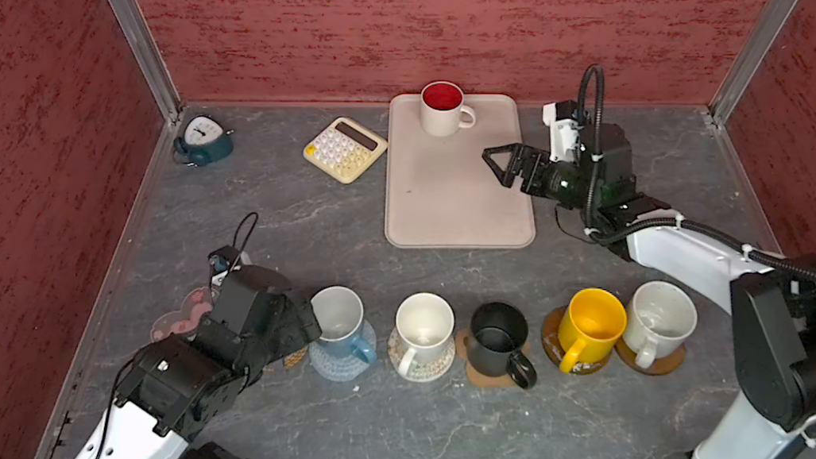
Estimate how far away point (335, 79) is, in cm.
122.3
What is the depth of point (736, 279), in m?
0.503
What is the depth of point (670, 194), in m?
1.099
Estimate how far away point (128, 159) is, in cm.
111.4
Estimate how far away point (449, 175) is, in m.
1.125
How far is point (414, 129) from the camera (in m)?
1.191
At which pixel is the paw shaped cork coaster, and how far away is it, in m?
(477, 381), 0.873 m
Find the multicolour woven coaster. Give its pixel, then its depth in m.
(422, 370), 0.876 m
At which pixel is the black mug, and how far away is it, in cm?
(497, 330), 90.2 cm
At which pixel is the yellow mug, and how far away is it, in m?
(591, 324), 0.899 m
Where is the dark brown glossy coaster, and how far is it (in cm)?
(550, 333), 91.8 cm
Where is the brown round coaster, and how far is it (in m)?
(663, 365), 0.882 m
